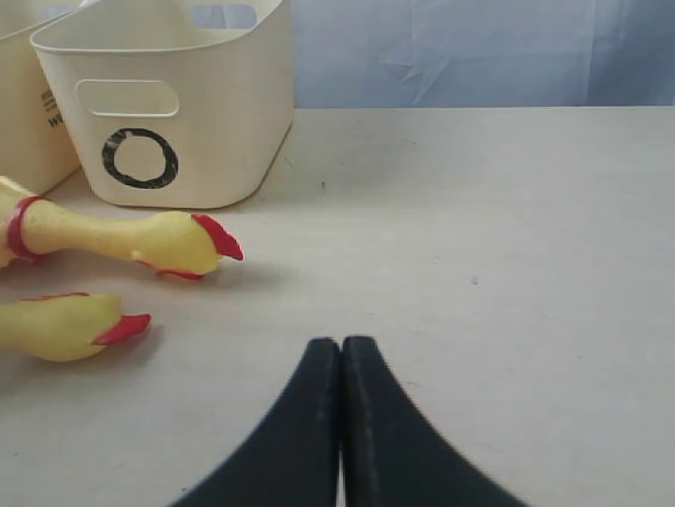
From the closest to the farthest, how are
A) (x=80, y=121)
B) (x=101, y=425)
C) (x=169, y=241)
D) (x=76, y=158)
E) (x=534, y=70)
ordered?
1. (x=101, y=425)
2. (x=169, y=241)
3. (x=80, y=121)
4. (x=76, y=158)
5. (x=534, y=70)

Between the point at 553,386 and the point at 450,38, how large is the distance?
538mm

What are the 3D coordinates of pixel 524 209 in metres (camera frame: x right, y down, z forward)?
(0.156, -0.037, 0.486)

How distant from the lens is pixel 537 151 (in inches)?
22.39

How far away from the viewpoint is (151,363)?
0.37 meters

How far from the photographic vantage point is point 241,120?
470 millimetres

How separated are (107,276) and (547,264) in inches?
12.79

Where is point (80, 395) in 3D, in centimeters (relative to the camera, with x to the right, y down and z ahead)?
(-15.0, 8.3, 35.0)

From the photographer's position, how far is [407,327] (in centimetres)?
38.2

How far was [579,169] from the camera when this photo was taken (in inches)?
21.13

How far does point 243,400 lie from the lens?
0.34m

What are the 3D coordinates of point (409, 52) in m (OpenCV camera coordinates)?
(0.096, -0.266, 0.763)

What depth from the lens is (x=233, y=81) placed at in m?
0.44

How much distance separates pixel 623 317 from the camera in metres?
0.38

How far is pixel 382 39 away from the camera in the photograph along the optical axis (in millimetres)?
759

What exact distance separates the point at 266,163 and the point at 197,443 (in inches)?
11.52

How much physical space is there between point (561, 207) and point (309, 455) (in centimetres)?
45.7

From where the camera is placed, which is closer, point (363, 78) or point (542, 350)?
point (542, 350)

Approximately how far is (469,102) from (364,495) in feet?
2.54

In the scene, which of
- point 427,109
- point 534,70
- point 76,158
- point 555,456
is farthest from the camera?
point 534,70

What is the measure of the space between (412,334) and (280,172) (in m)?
0.24

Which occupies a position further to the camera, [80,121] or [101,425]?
[80,121]

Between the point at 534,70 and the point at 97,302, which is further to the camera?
the point at 534,70
